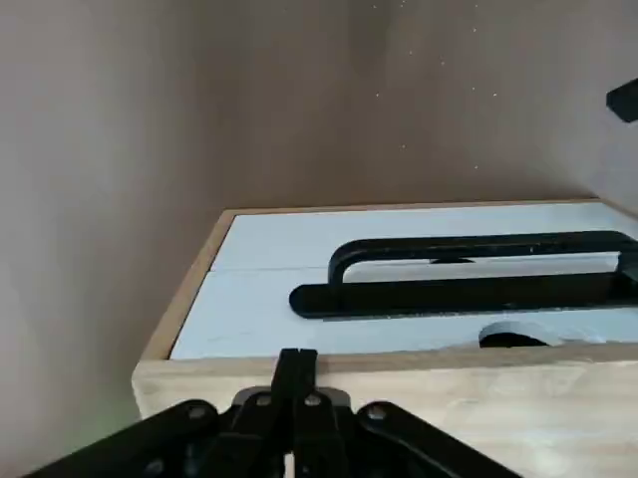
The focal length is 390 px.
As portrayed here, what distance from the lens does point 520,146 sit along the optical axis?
1.076ft

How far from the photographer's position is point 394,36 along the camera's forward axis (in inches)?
11.44

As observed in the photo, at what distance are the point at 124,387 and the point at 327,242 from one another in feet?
1.048

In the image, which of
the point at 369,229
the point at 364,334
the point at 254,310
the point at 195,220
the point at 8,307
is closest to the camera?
the point at 364,334

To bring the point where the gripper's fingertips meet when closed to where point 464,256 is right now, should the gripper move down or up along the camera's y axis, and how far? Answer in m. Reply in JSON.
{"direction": "up", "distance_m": 0.045}

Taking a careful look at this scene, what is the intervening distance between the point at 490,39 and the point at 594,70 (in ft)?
0.294

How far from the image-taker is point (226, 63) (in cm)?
29.5

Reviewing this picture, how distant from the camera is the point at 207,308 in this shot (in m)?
0.204

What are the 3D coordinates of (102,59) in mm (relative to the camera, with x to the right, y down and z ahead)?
(-166, -141, 291)

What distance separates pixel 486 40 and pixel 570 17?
6.2 cm

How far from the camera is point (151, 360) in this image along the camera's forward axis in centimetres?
16.8

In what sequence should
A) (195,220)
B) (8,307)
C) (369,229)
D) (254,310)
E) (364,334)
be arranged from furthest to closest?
(8,307) > (195,220) > (369,229) > (254,310) > (364,334)

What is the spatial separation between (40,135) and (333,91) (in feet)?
0.793

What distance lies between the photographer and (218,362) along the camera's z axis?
166mm

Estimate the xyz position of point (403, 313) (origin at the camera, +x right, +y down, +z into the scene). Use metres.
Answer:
(0.040, 0.034, 0.189)

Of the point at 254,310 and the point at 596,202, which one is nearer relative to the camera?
the point at 254,310

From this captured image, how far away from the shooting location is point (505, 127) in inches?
12.65

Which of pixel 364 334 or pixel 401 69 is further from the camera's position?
pixel 401 69

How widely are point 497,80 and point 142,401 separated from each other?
326 millimetres

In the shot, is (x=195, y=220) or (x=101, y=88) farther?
(x=195, y=220)

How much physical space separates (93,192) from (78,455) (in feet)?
0.991

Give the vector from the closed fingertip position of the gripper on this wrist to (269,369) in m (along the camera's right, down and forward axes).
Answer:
(-0.013, 0.002, 0.005)

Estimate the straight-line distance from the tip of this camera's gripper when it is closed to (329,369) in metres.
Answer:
0.013

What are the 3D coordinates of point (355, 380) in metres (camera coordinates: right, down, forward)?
(0.014, 0.057, 0.161)

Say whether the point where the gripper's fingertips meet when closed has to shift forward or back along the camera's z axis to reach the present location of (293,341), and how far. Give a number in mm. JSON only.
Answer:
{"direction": "forward", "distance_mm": 23}

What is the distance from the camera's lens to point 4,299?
0.377m

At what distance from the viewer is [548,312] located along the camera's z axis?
186mm
